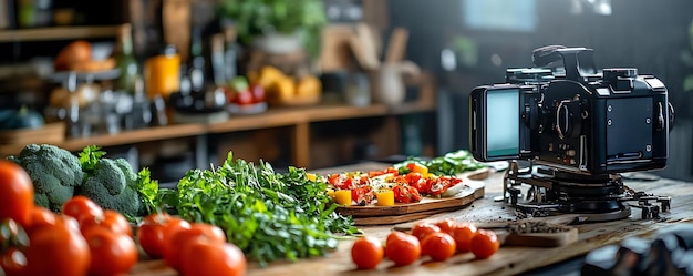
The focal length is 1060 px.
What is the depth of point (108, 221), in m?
2.35
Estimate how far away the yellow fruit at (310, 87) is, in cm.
614.8
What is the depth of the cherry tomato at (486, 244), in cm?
248.6
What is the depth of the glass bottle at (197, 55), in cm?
584.0
